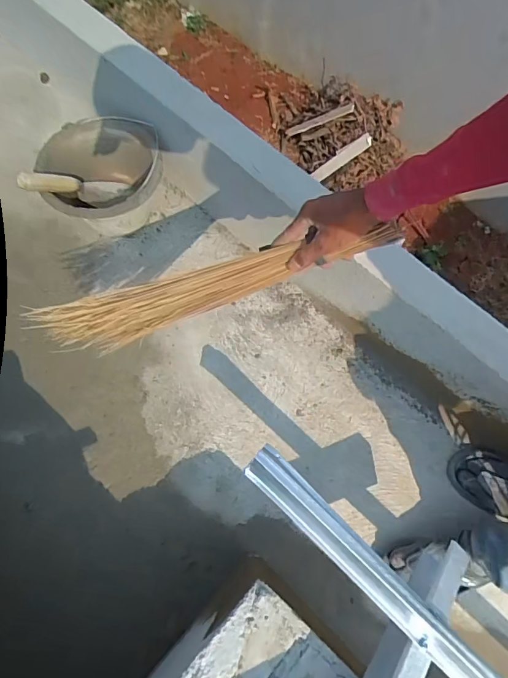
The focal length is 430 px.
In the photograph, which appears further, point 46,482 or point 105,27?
point 105,27

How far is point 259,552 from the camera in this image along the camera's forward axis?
81.6 centimetres

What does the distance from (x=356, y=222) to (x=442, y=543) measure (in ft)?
2.053

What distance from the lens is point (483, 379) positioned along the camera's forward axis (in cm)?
75.3

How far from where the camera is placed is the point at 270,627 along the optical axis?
1.903 feet

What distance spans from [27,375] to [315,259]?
68.5 cm

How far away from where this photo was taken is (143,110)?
3.144 feet

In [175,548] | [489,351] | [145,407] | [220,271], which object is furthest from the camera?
[145,407]

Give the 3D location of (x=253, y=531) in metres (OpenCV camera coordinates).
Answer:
(-0.002, 0.375, 0.829)

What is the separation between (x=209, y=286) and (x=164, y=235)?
0.479 meters

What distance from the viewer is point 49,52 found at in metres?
1.109

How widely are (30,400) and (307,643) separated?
682 mm

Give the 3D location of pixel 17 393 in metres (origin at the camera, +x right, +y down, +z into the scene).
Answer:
(-0.492, 0.114, 0.885)

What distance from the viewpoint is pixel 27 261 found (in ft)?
3.218

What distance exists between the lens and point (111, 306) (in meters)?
0.647

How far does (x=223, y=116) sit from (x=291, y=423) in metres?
0.647

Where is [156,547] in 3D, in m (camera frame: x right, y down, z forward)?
(-0.185, 0.394, 0.805)

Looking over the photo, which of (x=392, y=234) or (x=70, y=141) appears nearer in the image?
(x=392, y=234)

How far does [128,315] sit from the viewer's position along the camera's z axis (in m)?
0.672

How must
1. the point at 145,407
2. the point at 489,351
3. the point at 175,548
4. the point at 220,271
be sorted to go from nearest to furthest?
the point at 220,271
the point at 489,351
the point at 175,548
the point at 145,407

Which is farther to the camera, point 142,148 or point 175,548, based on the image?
point 142,148

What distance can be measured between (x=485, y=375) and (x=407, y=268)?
230 mm

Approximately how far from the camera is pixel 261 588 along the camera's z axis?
0.603 meters
